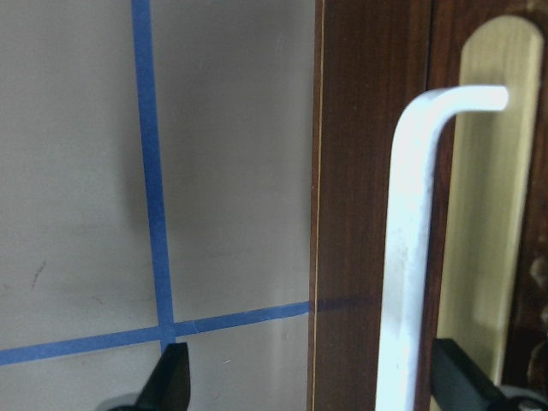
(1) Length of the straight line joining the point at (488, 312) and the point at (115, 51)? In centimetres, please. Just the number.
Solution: 22
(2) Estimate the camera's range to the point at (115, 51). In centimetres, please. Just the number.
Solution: 22
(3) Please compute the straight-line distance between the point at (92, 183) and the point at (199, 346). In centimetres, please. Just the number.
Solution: 13
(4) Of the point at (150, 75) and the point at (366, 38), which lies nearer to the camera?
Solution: point at (366, 38)
